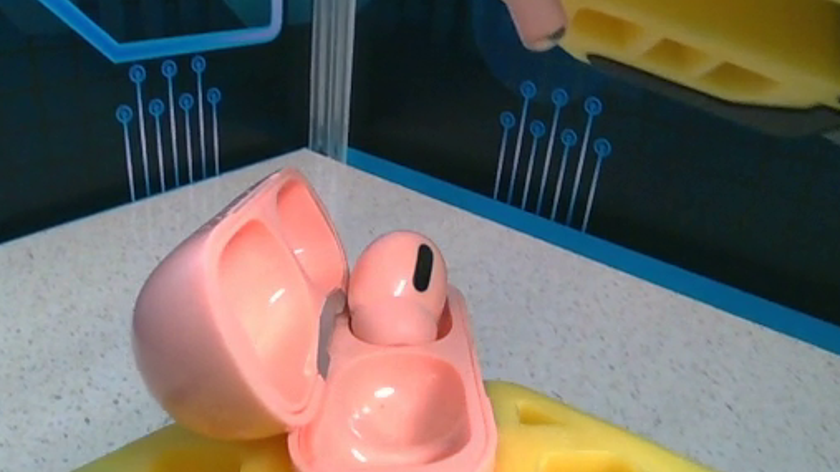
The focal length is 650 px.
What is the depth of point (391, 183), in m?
0.754
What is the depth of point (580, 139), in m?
0.667
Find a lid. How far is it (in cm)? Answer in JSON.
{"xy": [227, 317], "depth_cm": 5.7}
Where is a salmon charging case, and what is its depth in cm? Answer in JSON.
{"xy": [249, 351], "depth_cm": 5.8}
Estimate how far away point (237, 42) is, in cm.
73.5
